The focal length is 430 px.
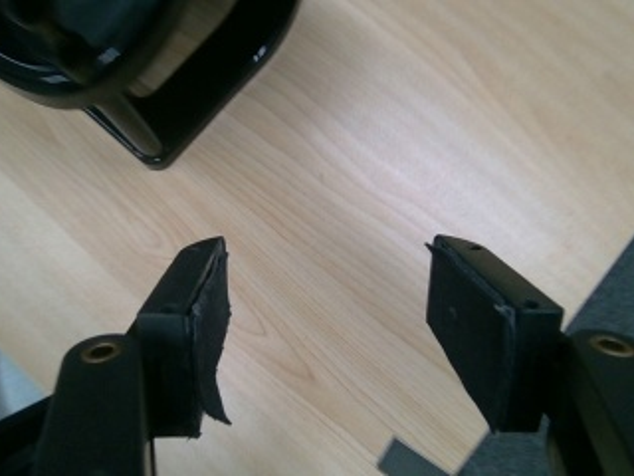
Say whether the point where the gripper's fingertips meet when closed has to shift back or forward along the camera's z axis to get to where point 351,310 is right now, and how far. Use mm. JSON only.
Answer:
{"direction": "forward", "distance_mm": 166}

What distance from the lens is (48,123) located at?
288mm

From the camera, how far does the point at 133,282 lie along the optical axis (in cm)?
27.4

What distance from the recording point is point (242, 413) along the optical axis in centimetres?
26.5

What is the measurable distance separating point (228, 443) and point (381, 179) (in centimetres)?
19.5

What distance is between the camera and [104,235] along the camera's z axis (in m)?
0.28

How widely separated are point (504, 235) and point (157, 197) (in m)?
0.23

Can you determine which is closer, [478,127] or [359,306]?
[359,306]

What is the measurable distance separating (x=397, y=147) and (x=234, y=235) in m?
0.12

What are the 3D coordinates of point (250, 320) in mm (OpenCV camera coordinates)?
(-43, 53, 274)

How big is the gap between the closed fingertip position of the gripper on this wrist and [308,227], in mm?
173

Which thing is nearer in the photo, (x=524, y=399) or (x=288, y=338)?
(x=524, y=399)

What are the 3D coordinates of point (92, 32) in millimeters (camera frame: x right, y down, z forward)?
(-95, -86, 175)

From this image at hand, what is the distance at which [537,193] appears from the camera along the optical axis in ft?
0.97

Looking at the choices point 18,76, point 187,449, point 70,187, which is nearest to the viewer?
point 18,76

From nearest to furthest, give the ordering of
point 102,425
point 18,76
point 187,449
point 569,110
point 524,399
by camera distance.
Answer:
point 102,425 < point 524,399 < point 18,76 < point 187,449 < point 569,110

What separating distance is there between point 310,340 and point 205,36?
0.22 m

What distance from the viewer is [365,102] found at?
301mm

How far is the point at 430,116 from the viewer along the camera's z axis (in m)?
0.30

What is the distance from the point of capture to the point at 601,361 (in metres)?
0.06

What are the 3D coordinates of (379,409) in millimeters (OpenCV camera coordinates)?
(39, 107, 270)

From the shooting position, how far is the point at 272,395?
0.879ft

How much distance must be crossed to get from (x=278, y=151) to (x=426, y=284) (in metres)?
0.13

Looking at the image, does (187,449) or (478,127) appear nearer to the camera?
(187,449)

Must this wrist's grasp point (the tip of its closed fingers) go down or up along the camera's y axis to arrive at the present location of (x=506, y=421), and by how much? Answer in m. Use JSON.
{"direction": "down", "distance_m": 0.025}

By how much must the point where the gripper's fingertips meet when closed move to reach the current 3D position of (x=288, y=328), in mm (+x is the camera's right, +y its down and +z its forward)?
(-21, 51, 162)

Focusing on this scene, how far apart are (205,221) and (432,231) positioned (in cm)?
15.1
